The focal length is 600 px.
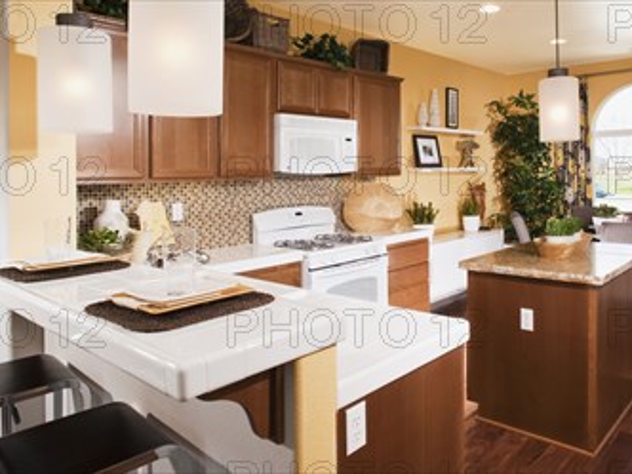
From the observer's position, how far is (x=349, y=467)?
4.26 ft

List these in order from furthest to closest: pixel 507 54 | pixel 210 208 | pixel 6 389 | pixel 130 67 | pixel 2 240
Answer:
pixel 507 54
pixel 210 208
pixel 2 240
pixel 6 389
pixel 130 67

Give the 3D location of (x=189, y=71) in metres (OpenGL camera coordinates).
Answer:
(-0.28, 0.37, -1.43)

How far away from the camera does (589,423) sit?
8.45ft

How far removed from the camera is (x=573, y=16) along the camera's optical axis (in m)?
4.32

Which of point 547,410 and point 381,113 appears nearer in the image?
point 547,410

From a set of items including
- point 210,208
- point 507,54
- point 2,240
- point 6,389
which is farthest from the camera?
point 507,54

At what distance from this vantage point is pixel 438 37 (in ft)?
16.3

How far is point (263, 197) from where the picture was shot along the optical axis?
423 cm

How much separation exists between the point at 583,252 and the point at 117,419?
258 cm

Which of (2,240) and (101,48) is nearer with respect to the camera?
(101,48)

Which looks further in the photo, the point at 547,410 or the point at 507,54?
the point at 507,54

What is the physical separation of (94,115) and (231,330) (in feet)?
3.87

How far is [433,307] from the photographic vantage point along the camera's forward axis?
5.35m

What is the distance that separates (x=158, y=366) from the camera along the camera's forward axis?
0.94 m

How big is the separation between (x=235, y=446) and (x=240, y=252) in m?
2.28

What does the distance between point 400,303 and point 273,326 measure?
3.43 meters

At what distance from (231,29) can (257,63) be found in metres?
0.24

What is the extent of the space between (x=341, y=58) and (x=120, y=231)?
1.95 meters

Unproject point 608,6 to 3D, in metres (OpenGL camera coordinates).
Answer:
(2.09, 1.66, -4.06)

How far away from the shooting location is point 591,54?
556cm

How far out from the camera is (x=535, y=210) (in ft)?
20.0

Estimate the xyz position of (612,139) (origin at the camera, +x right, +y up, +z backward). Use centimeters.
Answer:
(319, 105, -610)
